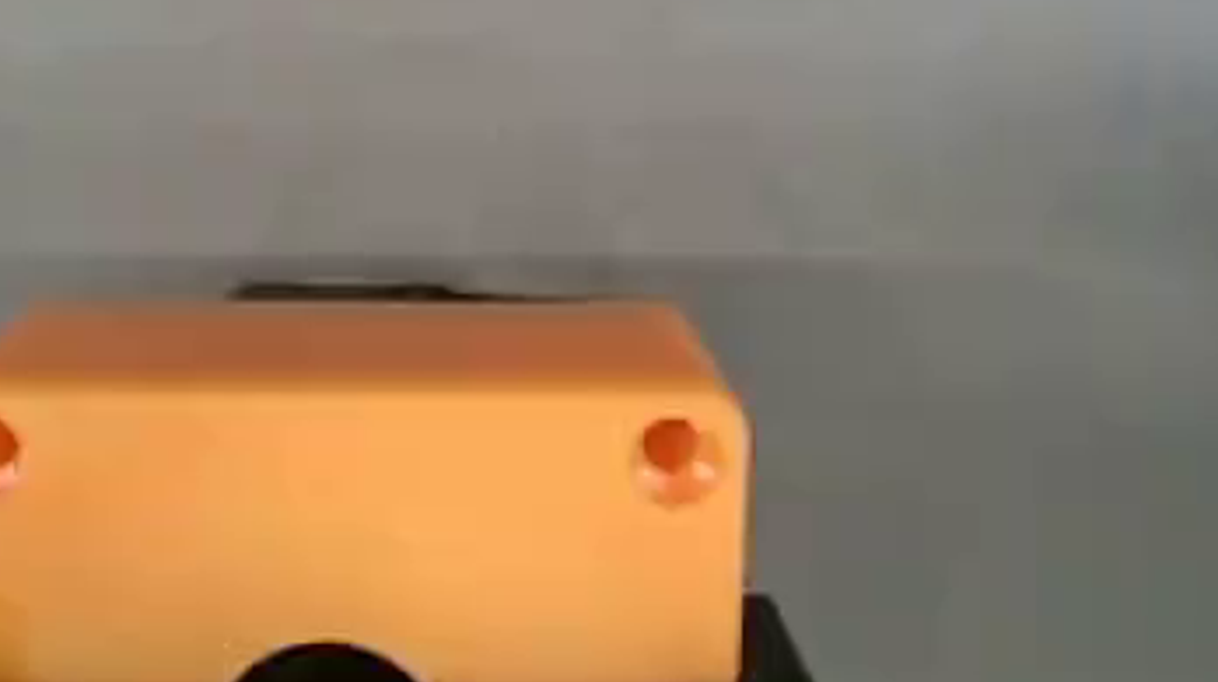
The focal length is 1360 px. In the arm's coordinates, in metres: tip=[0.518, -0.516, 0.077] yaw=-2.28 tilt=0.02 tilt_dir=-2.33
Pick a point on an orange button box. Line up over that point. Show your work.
Orange button box: pixel (330, 631)
Where the gripper would land: (354, 627)
Offset right in the image ≈ 0.000 m
Offset up in the image ≈ 0.014 m
Image right, in the arm's axes = (cos(yaw), sin(yaw)) = (cos(-2.28), sin(-2.28)) = (-0.651, -0.759)
Image up, in the arm's axes = (-sin(yaw), cos(yaw)) = (0.759, -0.651)
Move = offset right × image right + offset up × image up = 0.000 × (-0.651, -0.759) + 0.014 × (0.759, -0.651) = (0.011, -0.009) m
Goal = tip + move = (0.518, -0.516) + (0.011, -0.009) = (0.529, -0.525) m
Length of the move = √(0.011² + (-0.009)²) = 0.014 m
Lined up before the move (within 0.02 m)? 0.014 < 0.02, so yes
